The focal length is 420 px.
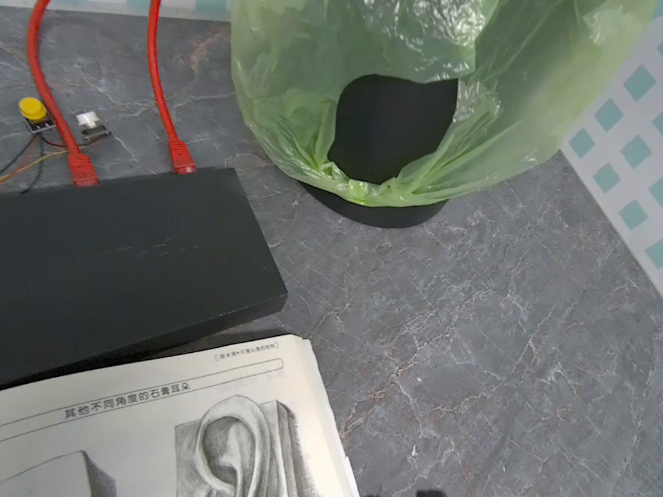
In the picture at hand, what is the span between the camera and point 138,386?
241 millimetres

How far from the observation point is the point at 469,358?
1.067 feet

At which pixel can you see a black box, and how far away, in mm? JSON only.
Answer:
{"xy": [97, 267], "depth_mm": 259}

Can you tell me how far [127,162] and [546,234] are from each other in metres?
0.39

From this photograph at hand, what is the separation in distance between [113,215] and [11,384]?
9.8 centimetres

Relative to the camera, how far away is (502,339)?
344mm

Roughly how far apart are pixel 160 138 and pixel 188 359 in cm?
17.0

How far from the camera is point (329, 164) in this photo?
1.029ft

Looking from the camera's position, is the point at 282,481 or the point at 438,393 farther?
the point at 438,393

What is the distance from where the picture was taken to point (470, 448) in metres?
0.28

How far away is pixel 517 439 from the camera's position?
29.9cm

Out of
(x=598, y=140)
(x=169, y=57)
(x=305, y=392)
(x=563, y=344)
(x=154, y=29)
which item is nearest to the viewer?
(x=305, y=392)

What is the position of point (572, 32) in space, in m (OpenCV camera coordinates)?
(0.124, -0.104, 0.209)

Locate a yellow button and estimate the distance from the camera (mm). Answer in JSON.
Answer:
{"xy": [31, 109], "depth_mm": 308}

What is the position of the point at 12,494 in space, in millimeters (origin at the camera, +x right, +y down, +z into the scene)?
(-138, 103, 205)

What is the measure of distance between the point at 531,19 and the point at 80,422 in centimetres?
29.4

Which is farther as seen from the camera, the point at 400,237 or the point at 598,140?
the point at 598,140

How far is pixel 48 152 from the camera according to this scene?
12.49 inches

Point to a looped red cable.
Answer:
(81, 166)

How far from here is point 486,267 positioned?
382 millimetres
